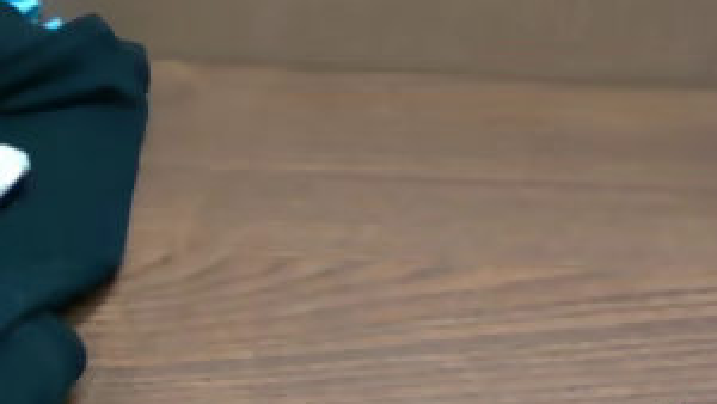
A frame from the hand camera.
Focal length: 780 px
> Tell me which of the spot at pixel x=170, y=84 and the spot at pixel x=474, y=300 sits nearer to the lens.
The spot at pixel x=474, y=300
> I want to know how far the spot at pixel x=385, y=187 is from the camera. I need it in mm.
480 millimeters
> Depth reading at the spot at pixel x=452, y=390 (mm)?
344 millimeters
